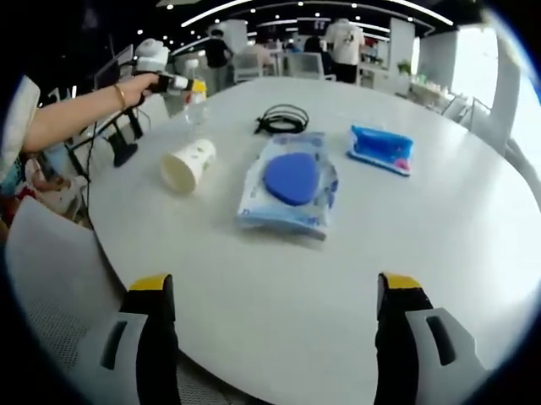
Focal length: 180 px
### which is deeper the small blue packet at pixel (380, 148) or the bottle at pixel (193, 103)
the bottle

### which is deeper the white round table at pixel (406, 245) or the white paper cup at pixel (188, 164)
the white paper cup

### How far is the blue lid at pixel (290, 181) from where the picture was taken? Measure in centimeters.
24.4 cm

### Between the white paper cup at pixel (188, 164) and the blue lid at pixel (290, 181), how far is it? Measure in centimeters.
14.4 cm

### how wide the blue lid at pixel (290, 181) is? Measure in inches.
3.1 in

